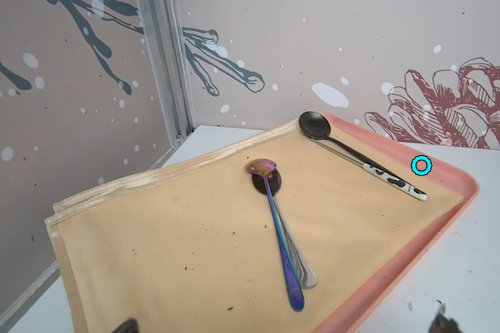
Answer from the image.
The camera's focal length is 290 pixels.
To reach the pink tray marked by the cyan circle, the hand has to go right.
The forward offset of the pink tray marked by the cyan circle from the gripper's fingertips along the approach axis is 10.7 in.
